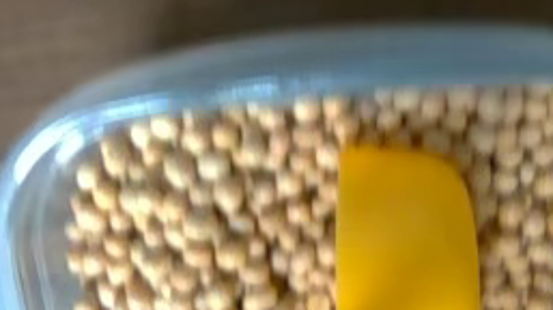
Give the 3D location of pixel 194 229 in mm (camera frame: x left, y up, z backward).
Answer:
(18, -17, -164)

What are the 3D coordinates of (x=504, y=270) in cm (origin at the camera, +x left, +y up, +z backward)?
(-5.8, -2.9, -17.3)

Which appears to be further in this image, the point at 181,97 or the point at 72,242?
the point at 72,242

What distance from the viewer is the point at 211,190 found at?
165 mm

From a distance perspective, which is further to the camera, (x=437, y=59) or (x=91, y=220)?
(x=91, y=220)

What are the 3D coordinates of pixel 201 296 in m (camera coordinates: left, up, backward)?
(0.017, -0.033, -0.169)

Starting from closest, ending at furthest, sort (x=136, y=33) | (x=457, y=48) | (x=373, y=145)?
(x=457, y=48) → (x=373, y=145) → (x=136, y=33)

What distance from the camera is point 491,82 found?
14.1cm

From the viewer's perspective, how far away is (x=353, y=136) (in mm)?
161

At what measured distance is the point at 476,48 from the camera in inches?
5.48

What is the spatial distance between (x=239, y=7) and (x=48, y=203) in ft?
0.272

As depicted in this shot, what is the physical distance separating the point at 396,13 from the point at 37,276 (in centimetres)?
12.1

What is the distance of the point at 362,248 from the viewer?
152mm

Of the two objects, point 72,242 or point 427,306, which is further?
point 72,242

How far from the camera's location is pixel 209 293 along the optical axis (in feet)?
0.548

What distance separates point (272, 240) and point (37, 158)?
0.186ft

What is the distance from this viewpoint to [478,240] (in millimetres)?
171

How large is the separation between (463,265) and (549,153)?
3.5 cm

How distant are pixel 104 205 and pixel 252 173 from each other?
3.6 cm

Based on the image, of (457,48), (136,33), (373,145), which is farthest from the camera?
(136,33)

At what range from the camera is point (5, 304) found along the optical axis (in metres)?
0.163

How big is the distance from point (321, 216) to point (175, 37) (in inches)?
3.19

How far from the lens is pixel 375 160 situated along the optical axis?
15.9 cm
